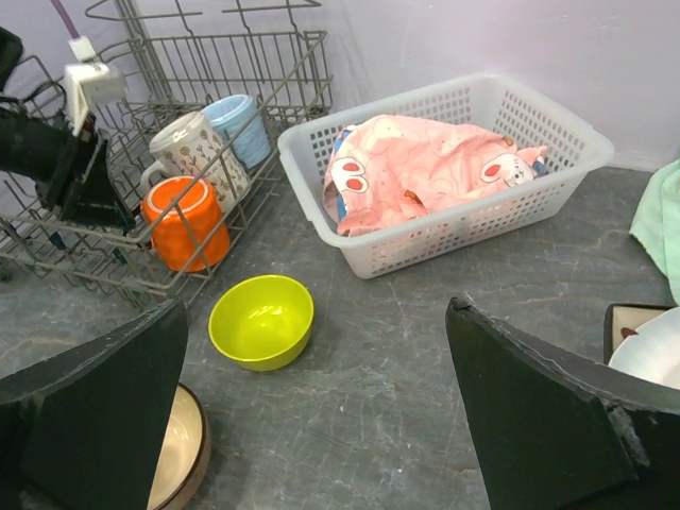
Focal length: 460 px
* **the spot at [318, 401] distance from lens:** 18.2 in
* **measured depth of the spot at [516, 324]:** 19.5 in
* **the spot at [397, 349] camera distance:** 19.4 in
* **depth at the spot at [638, 39]:** 22.5 in
* **depth margin the spot at [593, 54] over the spot at [293, 315]:** 3.3 in
